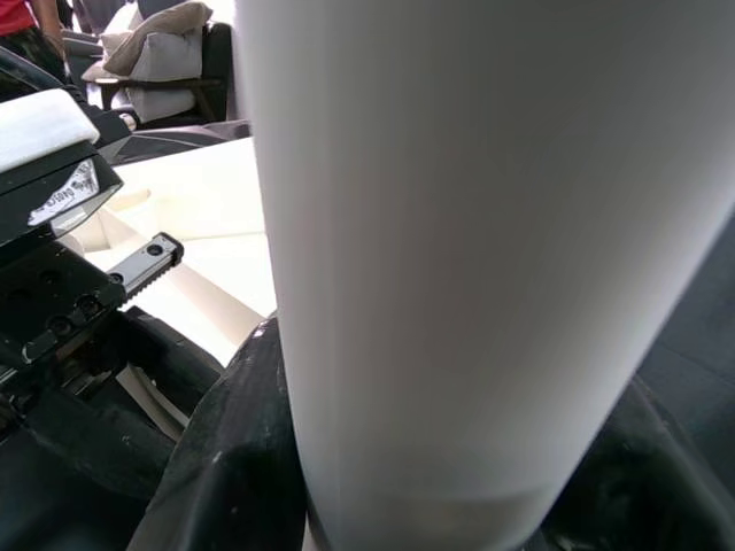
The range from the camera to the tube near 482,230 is 4.5 cm.
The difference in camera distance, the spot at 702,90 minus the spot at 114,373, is -13.6 cm.
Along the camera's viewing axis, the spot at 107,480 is 13.4 cm out.
